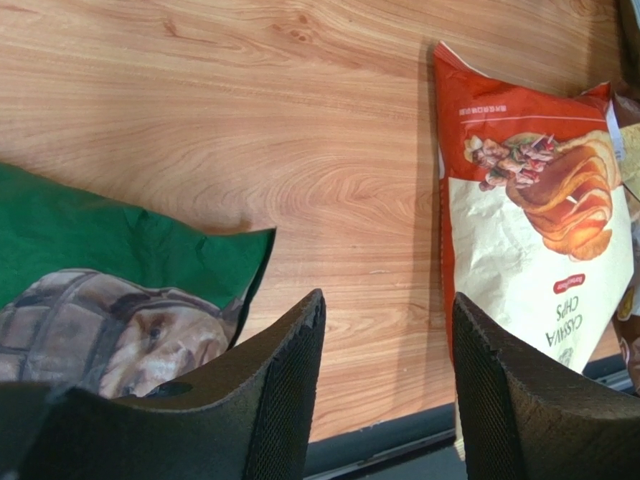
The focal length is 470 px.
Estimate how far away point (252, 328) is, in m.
0.292
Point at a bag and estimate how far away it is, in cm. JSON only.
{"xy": [534, 215], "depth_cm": 31.4}
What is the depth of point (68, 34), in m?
0.222
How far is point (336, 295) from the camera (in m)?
0.323
